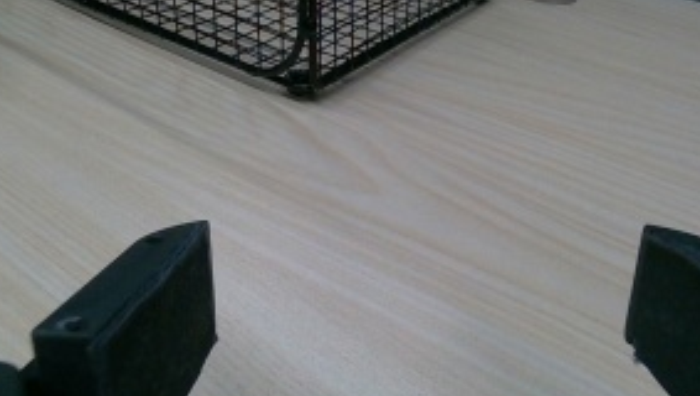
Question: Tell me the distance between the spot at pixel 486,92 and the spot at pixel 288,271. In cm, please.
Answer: ~15.2 centimetres.

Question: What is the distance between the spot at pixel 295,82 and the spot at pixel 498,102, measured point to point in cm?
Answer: ~9.7 centimetres.

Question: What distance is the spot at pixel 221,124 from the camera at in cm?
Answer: ~22.9 centimetres.

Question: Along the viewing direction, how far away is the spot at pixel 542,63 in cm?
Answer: ~29.8 centimetres.

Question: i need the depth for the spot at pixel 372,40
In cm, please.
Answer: ~29.3 centimetres.

